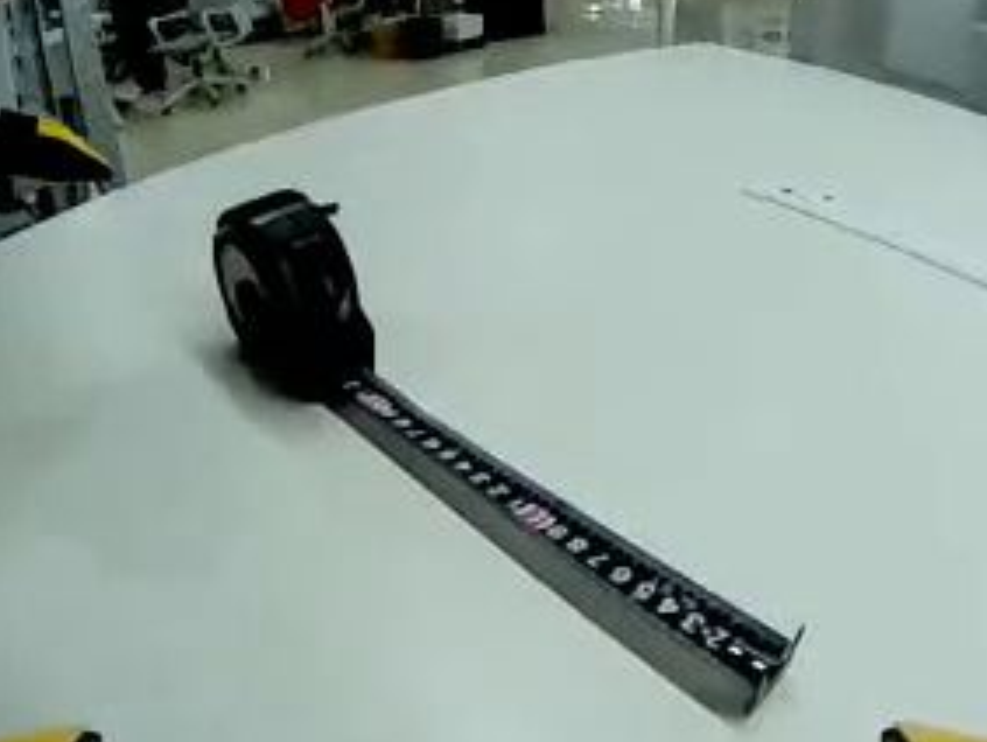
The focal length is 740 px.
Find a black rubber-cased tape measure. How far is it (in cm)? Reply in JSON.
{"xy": [299, 323], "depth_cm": 32.2}
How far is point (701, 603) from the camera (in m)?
0.223
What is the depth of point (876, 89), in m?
0.889
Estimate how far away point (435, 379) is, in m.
0.352
